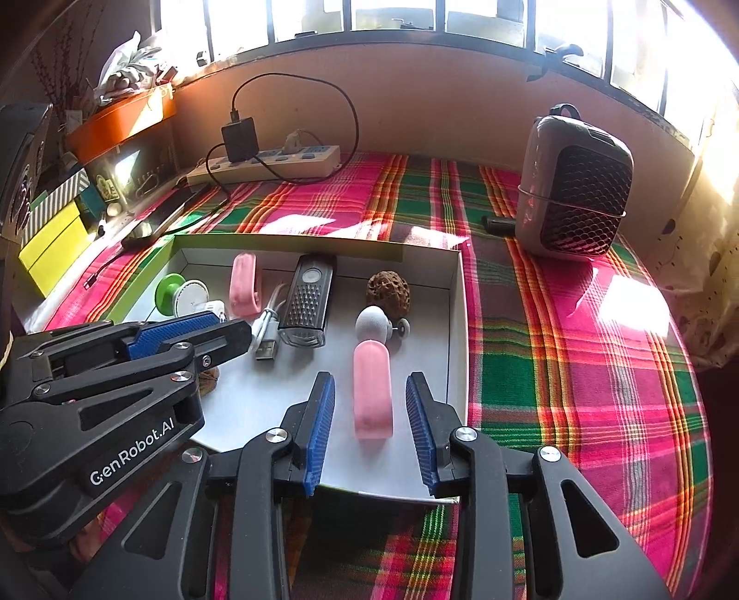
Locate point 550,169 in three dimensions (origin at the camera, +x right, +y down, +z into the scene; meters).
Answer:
(0.142, -0.109, 0.167)

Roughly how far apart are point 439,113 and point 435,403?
0.430 m

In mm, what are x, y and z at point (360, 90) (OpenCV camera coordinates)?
(-11, -343, 349)

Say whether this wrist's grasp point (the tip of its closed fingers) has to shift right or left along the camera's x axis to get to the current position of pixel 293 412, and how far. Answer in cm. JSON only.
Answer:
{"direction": "left", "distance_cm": 2.7}

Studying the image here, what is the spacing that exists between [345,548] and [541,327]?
185mm

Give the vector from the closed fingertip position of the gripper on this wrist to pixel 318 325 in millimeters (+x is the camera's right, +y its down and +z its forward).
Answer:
(-28, -28, 26)

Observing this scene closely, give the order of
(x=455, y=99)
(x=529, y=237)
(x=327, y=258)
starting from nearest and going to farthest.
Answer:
(x=327, y=258) < (x=529, y=237) < (x=455, y=99)

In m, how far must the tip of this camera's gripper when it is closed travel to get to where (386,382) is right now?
0.008

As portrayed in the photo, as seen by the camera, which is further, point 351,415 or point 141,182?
point 141,182

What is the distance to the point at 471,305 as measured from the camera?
193 mm

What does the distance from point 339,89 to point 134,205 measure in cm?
43.1

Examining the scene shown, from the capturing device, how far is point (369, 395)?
4.96 inches

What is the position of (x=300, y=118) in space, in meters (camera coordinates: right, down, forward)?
(-0.115, -0.328, 0.398)

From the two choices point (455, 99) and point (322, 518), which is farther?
point (455, 99)

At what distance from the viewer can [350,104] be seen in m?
0.366

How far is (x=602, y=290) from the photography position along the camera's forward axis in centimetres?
20.3

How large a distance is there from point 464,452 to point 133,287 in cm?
24.3

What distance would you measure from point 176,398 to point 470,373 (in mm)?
149

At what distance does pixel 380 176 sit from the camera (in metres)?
0.350

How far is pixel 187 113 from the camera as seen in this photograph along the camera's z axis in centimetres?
39.1

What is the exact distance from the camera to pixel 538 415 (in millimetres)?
136

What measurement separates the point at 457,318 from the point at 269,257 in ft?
0.472

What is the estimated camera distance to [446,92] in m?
0.321

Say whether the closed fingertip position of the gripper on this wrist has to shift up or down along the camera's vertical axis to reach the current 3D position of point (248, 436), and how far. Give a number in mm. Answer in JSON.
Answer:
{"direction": "down", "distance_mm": 32}

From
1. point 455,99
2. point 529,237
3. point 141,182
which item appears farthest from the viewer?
point 141,182

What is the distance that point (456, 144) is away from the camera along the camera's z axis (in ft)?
1.253

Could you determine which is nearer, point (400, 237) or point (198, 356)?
point (198, 356)
